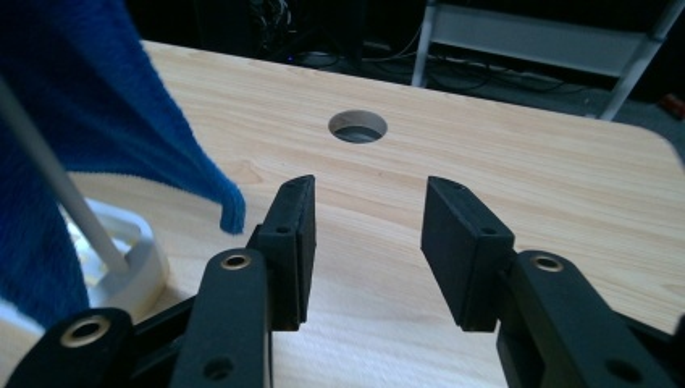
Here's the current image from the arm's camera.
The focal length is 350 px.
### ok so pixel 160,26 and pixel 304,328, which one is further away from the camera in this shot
Pixel 160,26 is further away.

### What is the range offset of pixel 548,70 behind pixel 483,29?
Pixel 548,70 is 0.33 m farther back.

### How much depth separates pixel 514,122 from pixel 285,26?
My estimate is 1.33 m.

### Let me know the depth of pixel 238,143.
It's about 0.28 m away.

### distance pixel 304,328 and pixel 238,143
~0.16 m

